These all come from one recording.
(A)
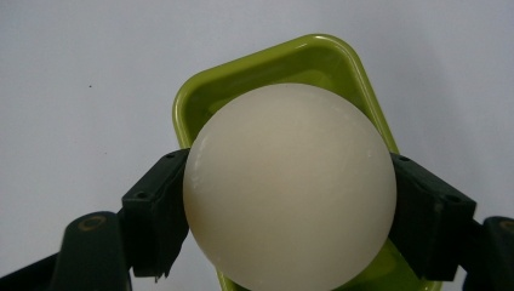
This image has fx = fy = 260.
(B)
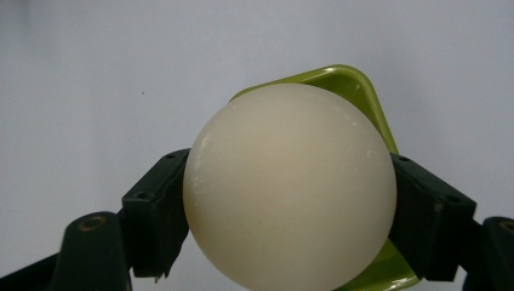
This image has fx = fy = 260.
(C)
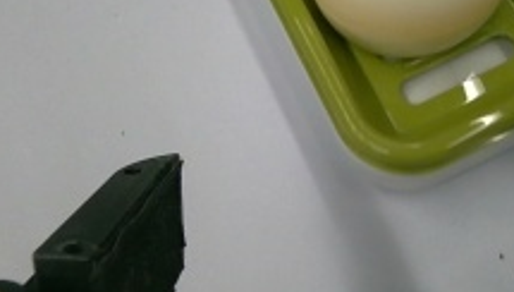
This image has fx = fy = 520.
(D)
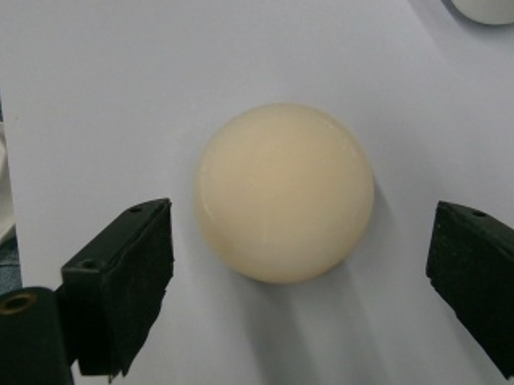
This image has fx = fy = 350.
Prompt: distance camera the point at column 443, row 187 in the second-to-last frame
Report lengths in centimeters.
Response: roughly 16.7 cm

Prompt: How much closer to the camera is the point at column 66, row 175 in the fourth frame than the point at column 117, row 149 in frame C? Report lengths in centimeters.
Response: 2.9 cm

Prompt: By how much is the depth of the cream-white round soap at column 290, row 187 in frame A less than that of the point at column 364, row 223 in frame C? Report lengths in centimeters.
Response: 9.7 cm

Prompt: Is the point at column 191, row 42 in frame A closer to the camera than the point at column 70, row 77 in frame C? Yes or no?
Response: yes

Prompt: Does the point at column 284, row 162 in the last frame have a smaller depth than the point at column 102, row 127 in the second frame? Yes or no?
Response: yes

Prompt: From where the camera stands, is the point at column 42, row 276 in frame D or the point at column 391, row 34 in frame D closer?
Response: the point at column 42, row 276 in frame D

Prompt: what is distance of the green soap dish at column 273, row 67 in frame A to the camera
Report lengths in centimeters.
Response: roughly 13.1 cm

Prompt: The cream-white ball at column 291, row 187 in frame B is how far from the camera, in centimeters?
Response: roughly 7.2 cm

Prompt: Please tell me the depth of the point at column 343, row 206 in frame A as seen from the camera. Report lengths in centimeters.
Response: roughly 7.2 cm

